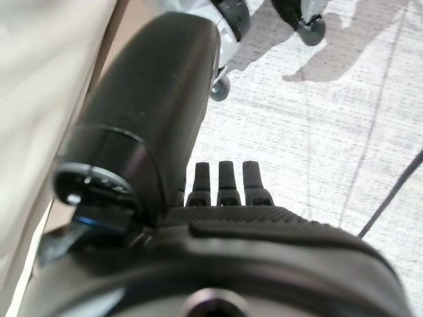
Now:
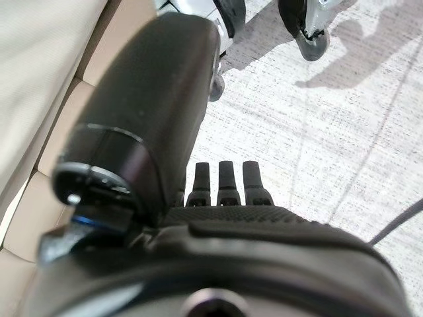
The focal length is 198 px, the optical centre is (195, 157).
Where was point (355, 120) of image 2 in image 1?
[368, 96]
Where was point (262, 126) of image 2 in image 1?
[274, 117]
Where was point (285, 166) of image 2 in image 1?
[304, 153]
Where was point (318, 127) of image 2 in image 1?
[331, 109]
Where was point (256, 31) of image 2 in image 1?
[253, 26]
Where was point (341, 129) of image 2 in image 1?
[355, 108]
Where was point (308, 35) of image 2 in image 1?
[306, 22]
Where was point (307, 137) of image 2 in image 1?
[322, 120]
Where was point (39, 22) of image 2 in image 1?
[51, 40]
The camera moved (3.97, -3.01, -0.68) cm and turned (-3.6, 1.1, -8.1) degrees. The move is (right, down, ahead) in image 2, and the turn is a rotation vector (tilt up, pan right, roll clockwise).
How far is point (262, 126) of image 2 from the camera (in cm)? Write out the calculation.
Same point in image 1: (274, 117)
Lens distortion: small
Corrected for the turn = (274, 117) rotated by (3.6, -1.1, 8.1) degrees = (276, 116)
Parallax in x = 276 - 262 = 14 px
Pixels from centre = 276 - 195 = 81 px
Depth = (focal length * move right - pixels from centre * move ahead) / parallax = (198 * 3.97 - 81 * (-0.68)) / 14 = (786.06 - (-55.08)) / 14 = 841.14 / 14 = 60.1 cm
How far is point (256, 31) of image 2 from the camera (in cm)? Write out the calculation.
Same point in image 1: (253, 26)
Lens distortion: small
Corrected for the turn = (253, 26) rotated by (3.6, -1.1, 8.1) degrees = (271, 18)
Parallax in x = 271 - 256 = 15 px
Pixels from centre = 271 - 195 = 76 px
Depth = (focal length * move right - pixels from centre * move ahead) / parallax = (198 * 3.97 - 76 * (-0.68)) / 15 = (786.06 - (-51.68)) / 15 = 837.74 / 15 = 55.8 cm
